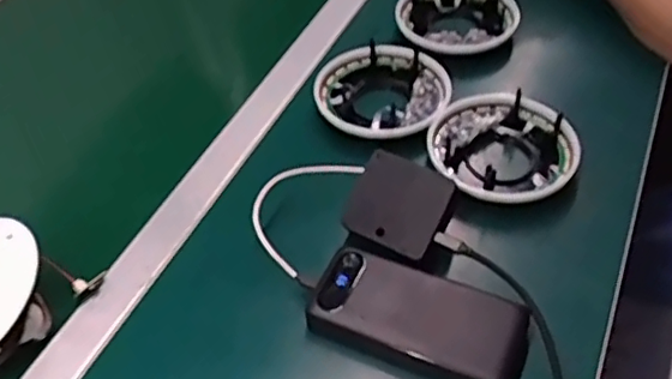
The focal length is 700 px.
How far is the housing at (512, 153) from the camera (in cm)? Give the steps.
Edge pixels: (426, 145), (581, 146)
Real size ≈ 14.5 cm
Apparent size = sqrt((581 - 426)^2 + (146 - 145)^2) = 155 px
Distance from the camera = focal length * real size / apparent size = 700 * 14.5 / 155 = 65.5 cm
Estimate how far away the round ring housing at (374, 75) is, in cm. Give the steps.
Edge pixels: (313, 89), (452, 89)
Real size ≈ 14.1 cm
Apparent size = 452 - 313 = 139 px
Distance from the camera = focal length * real size / apparent size = 700 * 14.1 / 139 = 71.0 cm
